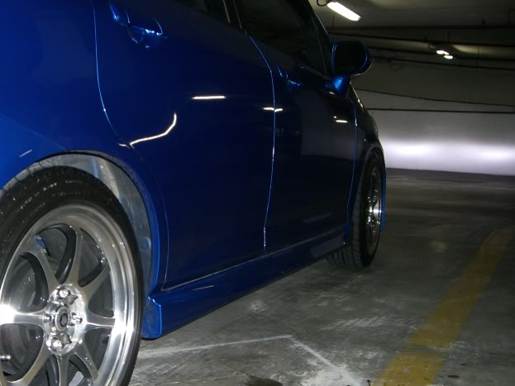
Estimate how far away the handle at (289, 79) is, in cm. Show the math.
Edges: (279, 64), (297, 90)
True size ≈ 10.5 cm
Apparent size = √((297 - 279)² + (90 - 64)²) = 32 px
Focal length ≈ 730 px
Distance from the camera = focal length × true size / apparent size = 730 × 10.5 / 32 = 239.5 cm
